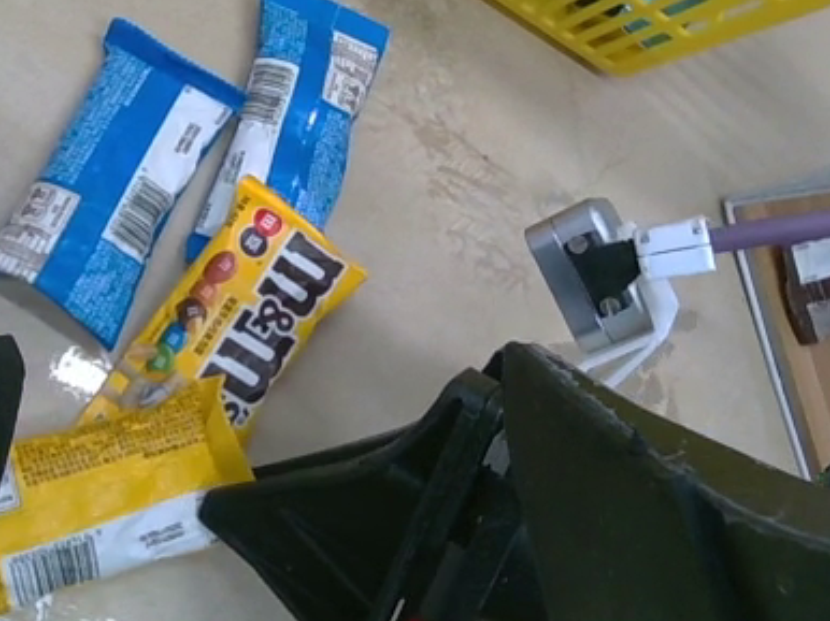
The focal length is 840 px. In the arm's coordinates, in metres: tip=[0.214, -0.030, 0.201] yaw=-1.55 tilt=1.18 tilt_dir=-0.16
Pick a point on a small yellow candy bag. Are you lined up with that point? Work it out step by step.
Small yellow candy bag: pixel (97, 501)
Going straight down, the gripper lands at: (85, 431)
Error right in the image ≈ 0.005 m
Error up in the image ≈ -0.023 m
Image right, in the arm's axes = (cos(yaw), sin(yaw)) = (cos(-1.55), sin(-1.55)) = (0.021, -1.000)
Image up, in the arm's axes = (-sin(yaw), cos(yaw)) = (1.000, 0.021)
Move = error right × image right + error up × image up = 0.005 × (0.021, -1.000) + (-0.023) × (1.000, 0.021) = (-0.023, -0.005) m
New position = tip + move = (0.214, -0.030) + (-0.023, -0.005) = (0.191, -0.035) m
Distance to move = √((-0.023)² + (-0.005)²) = 0.024 m
Lined up (within 0.02 m)? 0.024 ≥ 0.02, so no
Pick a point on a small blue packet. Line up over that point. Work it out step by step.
Small blue packet: pixel (87, 224)
Going straight down, the gripper lands at: (85, 431)
Error right in the image ≈ -0.006 m
Error up in the image ≈ 0.075 m
Image right, in the arm's axes = (cos(yaw), sin(yaw)) = (cos(-1.55), sin(-1.55)) = (0.021, -1.000)
Image up, in the arm's axes = (-sin(yaw), cos(yaw)) = (1.000, 0.021)
Move = error right × image right + error up × image up = -0.006 × (0.021, -1.000) + 0.075 × (1.000, 0.021) = (0.075, 0.008) m
New position = tip + move = (0.214, -0.030) + (0.075, 0.008) = (0.289, -0.022) m
Distance to move = √(0.075² + 0.008²) = 0.075 m
Already lined up (within 0.02 m)? 0.075 ≥ 0.02, so no
